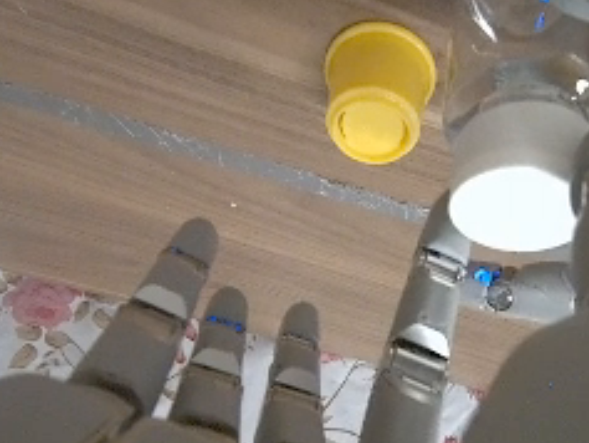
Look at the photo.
### Work out how far point (x=344, y=103) is from the camera's viewpoint. (in centimeters) Digits only.
25.7

### Pick the farther one: point (x=105, y=160) or the yellow cup @ (x=374, y=88).
point (x=105, y=160)

### How far is point (x=100, y=158) from where the picture was taken? (in centimeters) Digits only.
38.2

### Between point (x=100, y=158) and the yellow cup @ (x=374, y=88), what's the distance? (in centimeters) Digits only.
20.7

### What is the distance between the camera and point (x=401, y=128)? (in centimeters) Digits only.
26.1

### How far is point (x=31, y=240) from where the picture was taken? (in centimeters) Digits only.
49.2

### So how far is point (x=95, y=225) from point (x=105, y=160)? (in centimeters) Digits only.
8.4

